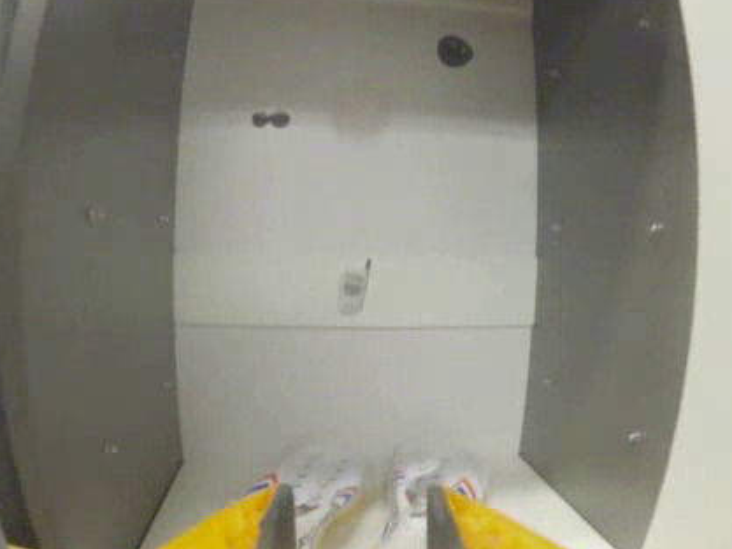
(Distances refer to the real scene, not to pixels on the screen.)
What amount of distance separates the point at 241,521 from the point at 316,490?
310 mm

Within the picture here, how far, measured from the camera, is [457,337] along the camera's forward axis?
56.3 cm

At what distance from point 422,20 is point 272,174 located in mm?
243

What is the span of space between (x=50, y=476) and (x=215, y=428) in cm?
29.2

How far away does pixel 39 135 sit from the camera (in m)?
0.264

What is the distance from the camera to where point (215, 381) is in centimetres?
54.7

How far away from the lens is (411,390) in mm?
563

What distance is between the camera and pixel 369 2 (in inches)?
21.23

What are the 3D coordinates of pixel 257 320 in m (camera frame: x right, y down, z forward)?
(-0.105, 0.051, 0.548)

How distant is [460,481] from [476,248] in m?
0.258

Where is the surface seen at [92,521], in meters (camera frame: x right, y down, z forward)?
(-0.175, 0.181, 0.305)

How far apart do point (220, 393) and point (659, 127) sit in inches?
18.53

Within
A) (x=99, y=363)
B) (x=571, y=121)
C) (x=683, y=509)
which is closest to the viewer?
(x=683, y=509)

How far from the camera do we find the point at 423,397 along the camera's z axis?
0.564 m

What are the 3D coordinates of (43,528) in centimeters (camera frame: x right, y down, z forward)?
(-18.3, 16.5, 25.7)

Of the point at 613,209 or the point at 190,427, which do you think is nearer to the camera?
the point at 613,209

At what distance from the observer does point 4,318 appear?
0.250 metres

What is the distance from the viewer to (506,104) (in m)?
0.558

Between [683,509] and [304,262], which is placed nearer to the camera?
[683,509]

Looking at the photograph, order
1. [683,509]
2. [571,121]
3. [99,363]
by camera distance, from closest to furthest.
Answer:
[683,509], [99,363], [571,121]

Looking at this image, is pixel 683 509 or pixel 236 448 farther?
pixel 236 448

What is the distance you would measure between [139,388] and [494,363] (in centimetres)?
34.1

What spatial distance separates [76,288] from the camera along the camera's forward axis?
1.054ft
